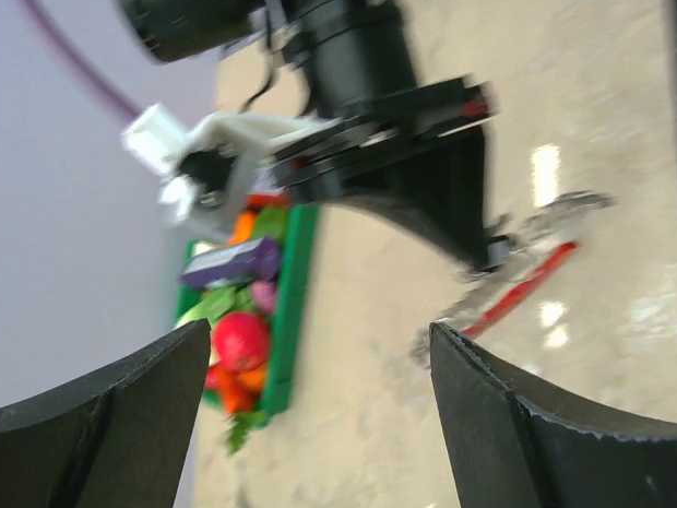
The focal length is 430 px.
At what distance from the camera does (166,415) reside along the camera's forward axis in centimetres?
10.9

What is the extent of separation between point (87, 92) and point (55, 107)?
57mm

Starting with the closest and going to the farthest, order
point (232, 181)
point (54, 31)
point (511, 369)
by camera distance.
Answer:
point (511, 369) → point (232, 181) → point (54, 31)

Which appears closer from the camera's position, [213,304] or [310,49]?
[310,49]

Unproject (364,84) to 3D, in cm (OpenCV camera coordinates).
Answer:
(1.1, -7.5, 18.8)

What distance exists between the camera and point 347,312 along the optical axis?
1.919ft

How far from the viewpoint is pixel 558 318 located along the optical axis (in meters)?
0.43

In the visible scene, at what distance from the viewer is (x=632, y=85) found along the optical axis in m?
0.42

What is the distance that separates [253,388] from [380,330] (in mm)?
203

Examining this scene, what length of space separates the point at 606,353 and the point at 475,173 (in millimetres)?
285

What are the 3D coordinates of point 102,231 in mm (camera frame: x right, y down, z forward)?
(-362, -35, 649)

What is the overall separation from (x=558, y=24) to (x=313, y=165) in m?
0.44

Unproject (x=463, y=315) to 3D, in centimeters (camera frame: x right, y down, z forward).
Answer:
(14.2, 7.0, 48.3)

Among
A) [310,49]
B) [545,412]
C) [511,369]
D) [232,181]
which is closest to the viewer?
[545,412]

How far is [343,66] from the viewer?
18.9 cm

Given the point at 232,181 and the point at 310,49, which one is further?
the point at 310,49

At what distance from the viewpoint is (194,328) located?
13.3 cm

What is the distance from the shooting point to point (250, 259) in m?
0.55

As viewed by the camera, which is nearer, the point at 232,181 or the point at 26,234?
the point at 232,181

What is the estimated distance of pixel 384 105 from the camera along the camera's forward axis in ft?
0.57

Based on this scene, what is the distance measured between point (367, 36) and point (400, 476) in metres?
0.49

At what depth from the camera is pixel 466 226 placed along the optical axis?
0.771ft

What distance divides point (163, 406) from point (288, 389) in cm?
53.5
